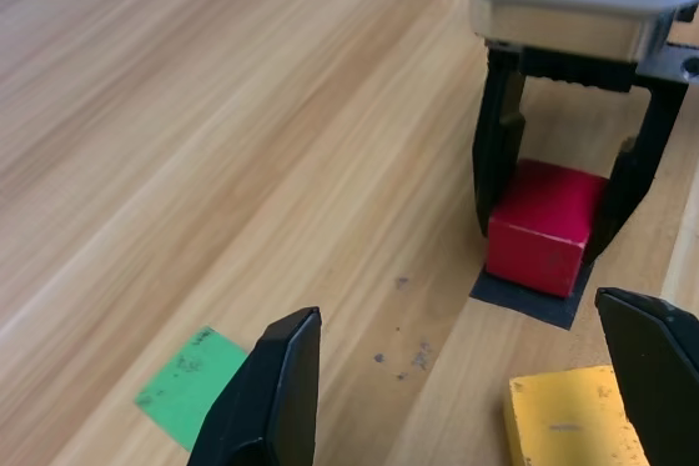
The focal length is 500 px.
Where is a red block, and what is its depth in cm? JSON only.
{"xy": [546, 226], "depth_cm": 20.7}
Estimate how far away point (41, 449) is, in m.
0.220
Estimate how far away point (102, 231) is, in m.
0.294
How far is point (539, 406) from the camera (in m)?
0.170
